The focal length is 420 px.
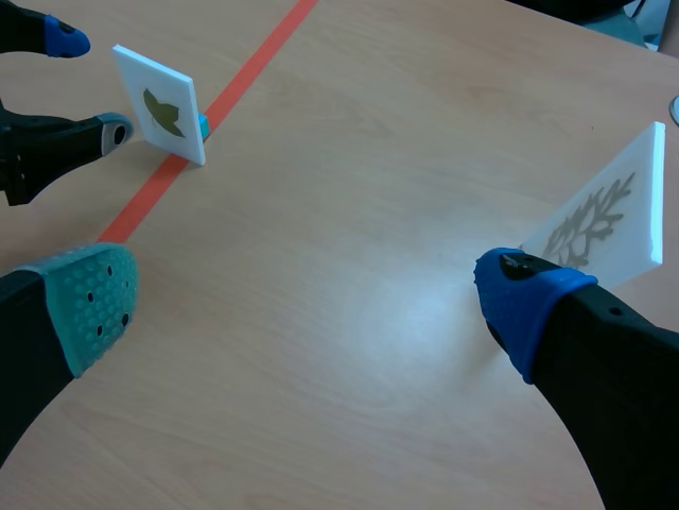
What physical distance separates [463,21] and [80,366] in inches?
21.73

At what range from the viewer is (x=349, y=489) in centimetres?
26.6

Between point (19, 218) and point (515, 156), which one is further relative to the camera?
point (515, 156)

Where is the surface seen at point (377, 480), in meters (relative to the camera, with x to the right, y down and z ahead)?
(0.020, 0.149, 0.269)

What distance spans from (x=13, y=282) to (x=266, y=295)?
23.6 centimetres

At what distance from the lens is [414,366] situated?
1.004 feet

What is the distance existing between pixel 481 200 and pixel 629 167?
0.152m

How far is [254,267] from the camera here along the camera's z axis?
1.080 feet

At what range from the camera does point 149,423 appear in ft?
0.890

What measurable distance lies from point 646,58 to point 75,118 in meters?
0.650

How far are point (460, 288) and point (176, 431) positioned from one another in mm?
234

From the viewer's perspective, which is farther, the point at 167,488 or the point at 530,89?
the point at 530,89

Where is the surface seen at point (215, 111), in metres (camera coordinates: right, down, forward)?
(-0.126, -0.137, 0.399)

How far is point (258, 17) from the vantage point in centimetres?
46.9

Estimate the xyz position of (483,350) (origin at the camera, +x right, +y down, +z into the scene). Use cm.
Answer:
(10.5, 7.4, 31.7)

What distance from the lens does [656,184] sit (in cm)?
21.0

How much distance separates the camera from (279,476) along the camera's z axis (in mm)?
265

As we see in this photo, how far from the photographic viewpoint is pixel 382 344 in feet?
1.020

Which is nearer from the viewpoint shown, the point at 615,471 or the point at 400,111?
the point at 615,471

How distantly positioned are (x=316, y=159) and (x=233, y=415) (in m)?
0.228

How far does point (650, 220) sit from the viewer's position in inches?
7.93

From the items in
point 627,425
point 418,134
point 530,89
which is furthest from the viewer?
point 530,89

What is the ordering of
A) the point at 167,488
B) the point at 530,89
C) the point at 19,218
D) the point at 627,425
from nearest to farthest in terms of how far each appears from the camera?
the point at 627,425, the point at 167,488, the point at 19,218, the point at 530,89
